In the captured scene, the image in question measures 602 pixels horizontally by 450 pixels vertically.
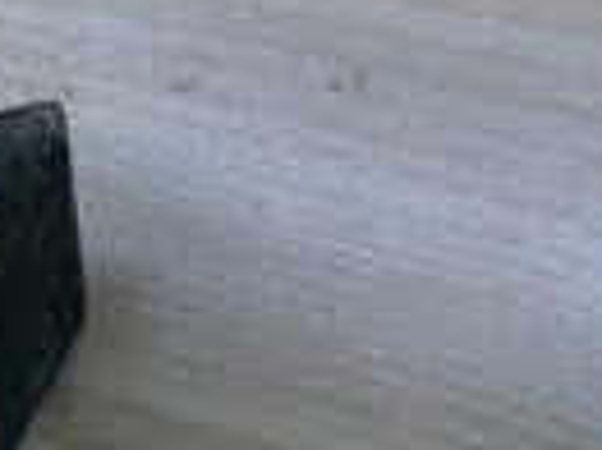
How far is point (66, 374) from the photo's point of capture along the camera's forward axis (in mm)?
109

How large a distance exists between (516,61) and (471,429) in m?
0.04

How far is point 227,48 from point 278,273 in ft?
0.09

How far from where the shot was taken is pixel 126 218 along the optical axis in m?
0.11

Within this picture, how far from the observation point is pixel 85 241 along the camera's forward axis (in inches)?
4.45

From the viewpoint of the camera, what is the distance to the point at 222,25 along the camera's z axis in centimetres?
12.0

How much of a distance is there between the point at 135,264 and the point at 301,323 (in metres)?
0.02

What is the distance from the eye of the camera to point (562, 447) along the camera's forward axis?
0.10 metres

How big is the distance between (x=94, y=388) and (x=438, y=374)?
0.04 metres

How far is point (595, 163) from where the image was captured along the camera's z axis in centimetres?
11.1

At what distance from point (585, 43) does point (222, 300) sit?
0.05m

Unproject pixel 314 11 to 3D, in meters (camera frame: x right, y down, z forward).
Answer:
(0.002, -0.026, 0.120)

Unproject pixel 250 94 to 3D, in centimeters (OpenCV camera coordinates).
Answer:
(-0.6, -1.5, 11.7)

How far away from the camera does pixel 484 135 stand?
0.371ft

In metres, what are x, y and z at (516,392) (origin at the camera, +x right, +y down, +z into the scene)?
(0.023, 0.017, 0.104)

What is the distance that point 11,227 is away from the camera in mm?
81

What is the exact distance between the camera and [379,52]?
117 millimetres

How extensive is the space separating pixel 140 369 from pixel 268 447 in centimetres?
1.6
